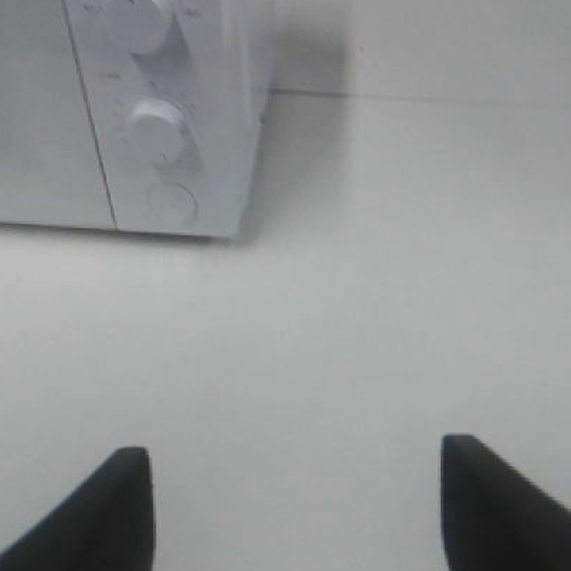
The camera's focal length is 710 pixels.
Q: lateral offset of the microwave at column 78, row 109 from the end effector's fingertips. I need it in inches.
Left 5.0 inches.
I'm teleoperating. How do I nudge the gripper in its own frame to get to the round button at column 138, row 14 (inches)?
Left 3.0 inches / up 3.2 inches / forward 12.9 inches.
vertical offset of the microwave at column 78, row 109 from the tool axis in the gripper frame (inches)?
Up 1.0 inches.
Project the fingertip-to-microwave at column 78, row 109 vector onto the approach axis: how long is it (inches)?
~14.7 inches.
